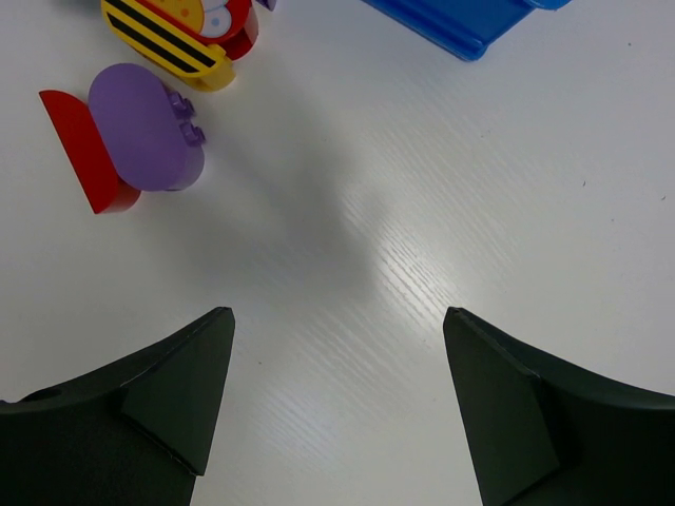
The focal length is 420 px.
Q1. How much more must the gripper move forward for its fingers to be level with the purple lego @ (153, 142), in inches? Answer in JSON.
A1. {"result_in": 3.9}

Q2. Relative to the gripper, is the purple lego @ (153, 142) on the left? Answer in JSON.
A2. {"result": true}

